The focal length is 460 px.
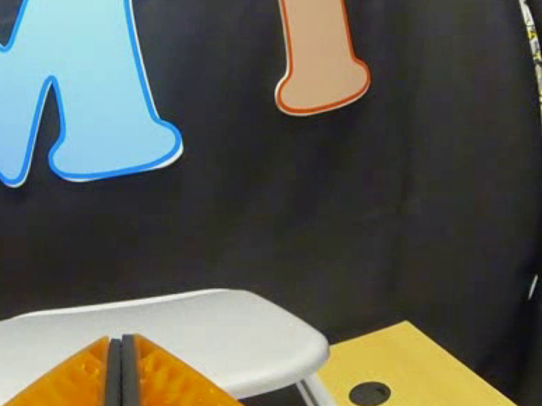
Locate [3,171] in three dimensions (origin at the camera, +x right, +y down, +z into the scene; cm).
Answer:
(-28.1, -3.4, 41.1)

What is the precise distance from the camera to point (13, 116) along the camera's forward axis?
1.314 feet

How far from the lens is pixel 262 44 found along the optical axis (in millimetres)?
499

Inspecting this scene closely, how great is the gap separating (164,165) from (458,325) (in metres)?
0.59

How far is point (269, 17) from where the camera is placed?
0.49m

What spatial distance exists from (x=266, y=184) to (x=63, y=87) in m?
0.27

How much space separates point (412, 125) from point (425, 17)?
0.17 m

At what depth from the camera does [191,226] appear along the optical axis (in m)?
0.52

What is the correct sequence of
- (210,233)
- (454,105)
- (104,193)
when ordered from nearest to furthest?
(104,193), (210,233), (454,105)

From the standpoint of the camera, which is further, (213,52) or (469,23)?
(469,23)

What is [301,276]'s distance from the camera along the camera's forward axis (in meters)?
0.61

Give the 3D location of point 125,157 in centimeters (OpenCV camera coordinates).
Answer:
(-15.6, -5.5, 45.9)

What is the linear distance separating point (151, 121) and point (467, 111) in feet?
1.48

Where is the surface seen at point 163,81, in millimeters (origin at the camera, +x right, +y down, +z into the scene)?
(-114, -150, 462)

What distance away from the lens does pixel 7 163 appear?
1.348 ft

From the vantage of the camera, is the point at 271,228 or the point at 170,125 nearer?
the point at 170,125

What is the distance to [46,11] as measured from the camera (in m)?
0.39

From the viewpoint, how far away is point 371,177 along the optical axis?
2.005 feet

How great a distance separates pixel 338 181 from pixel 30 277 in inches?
16.11

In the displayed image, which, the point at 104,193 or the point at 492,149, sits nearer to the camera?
the point at 104,193

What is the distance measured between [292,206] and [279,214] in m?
0.02

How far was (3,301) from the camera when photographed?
1.495ft

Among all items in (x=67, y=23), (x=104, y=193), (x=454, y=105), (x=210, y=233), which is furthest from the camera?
(x=454, y=105)
